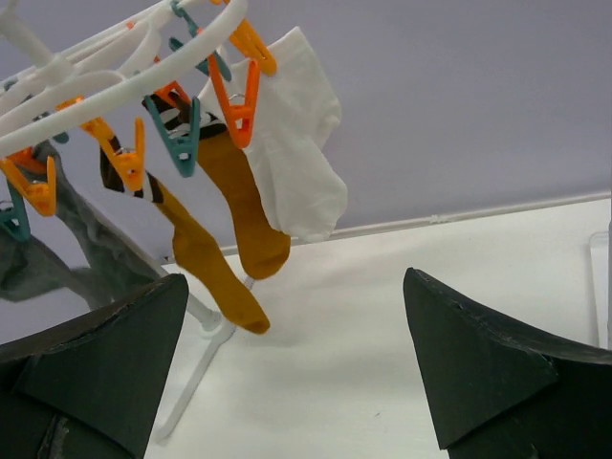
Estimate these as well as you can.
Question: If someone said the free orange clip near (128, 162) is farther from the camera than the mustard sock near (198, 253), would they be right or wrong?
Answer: wrong

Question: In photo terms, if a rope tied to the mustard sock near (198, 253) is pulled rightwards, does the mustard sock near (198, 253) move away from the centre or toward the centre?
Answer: toward the centre

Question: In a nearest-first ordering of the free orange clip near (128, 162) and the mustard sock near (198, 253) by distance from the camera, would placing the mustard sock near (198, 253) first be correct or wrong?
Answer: wrong

